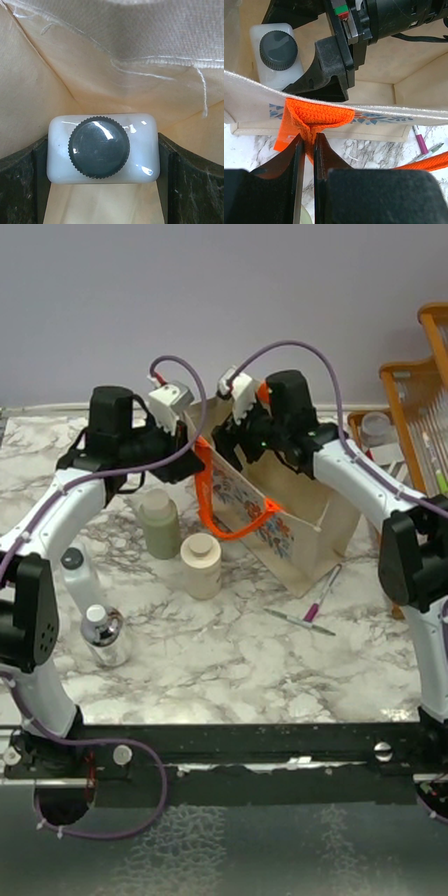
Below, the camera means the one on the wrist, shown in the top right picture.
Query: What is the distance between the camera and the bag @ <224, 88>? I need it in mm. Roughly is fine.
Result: 109 mm
